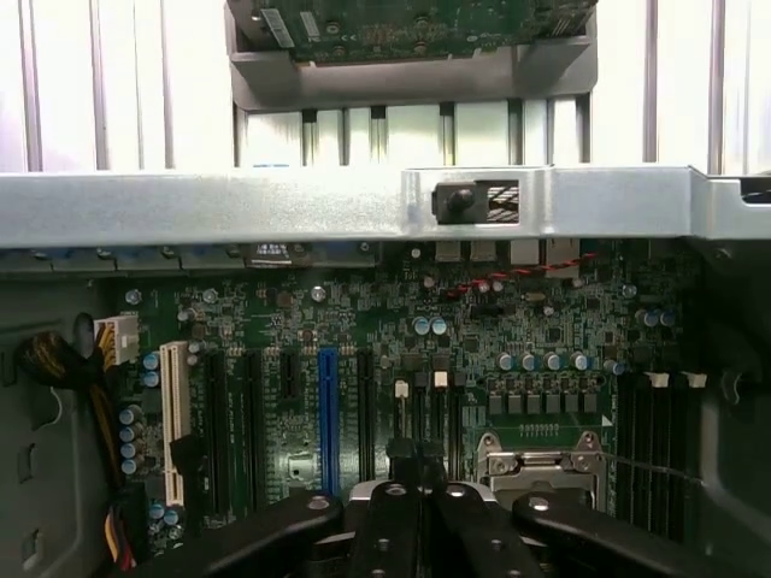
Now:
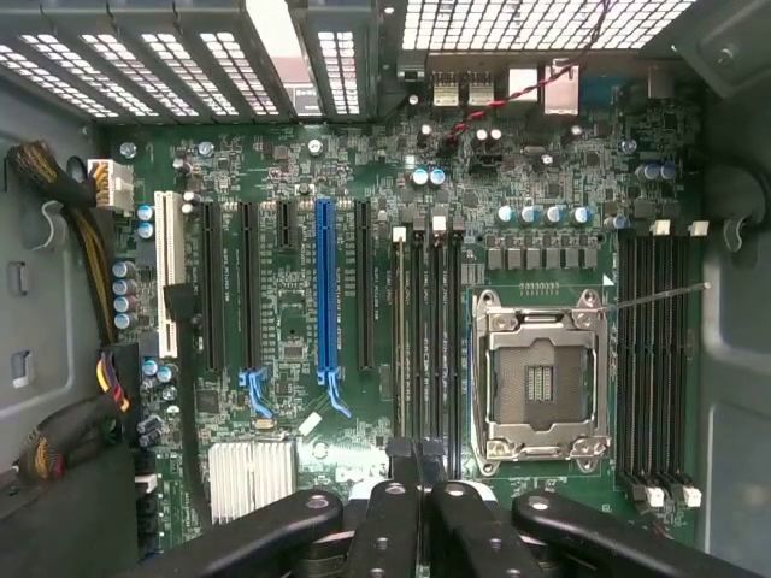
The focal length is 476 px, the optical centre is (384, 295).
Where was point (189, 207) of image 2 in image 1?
[194, 359]
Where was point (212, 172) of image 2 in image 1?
[216, 318]
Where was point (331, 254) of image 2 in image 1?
[334, 403]
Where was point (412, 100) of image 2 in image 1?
[415, 253]
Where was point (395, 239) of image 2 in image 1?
[397, 394]
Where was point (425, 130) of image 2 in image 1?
[428, 283]
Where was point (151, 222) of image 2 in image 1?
[156, 371]
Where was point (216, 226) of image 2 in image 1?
[220, 377]
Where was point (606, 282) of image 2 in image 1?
[605, 423]
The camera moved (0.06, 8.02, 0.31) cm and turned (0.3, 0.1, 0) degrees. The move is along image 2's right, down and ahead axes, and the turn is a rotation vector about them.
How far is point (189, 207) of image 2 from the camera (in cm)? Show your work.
In image 1: (194, 359)
Lens distortion: small
Corrected for the turn = (194, 359) rotated by (-0.3, -0.1, 0) degrees = (193, 362)
Disparity in y = 362 - 207 = 155 px
Pixels from centre = 362 - 295 = 67 px
Depth = (focal length · move down - pixels from centre · move ahead) / disparity = (476 · 8.02 - 67 · 0.31) / 155 = (3817.52 - 20.77) / 155 = 3796.75 / 155 = 24.5 cm
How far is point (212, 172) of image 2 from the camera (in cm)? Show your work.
In image 1: (216, 318)
Lens distortion: small
Corrected for the turn = (216, 318) rotated by (-0.3, -0.1, 0) degrees = (215, 321)
Disparity in y = 321 - 172 = 149 px
Pixels from centre = 321 - 295 = 26 px
Depth = (focal length · move down - pixels from centre · move ahead) / disparity = (476 · 8.02 - 26 · 0.31) / 149 = (3817.52 - 8.06) / 149 = 3809.46 / 149 = 25.6 cm
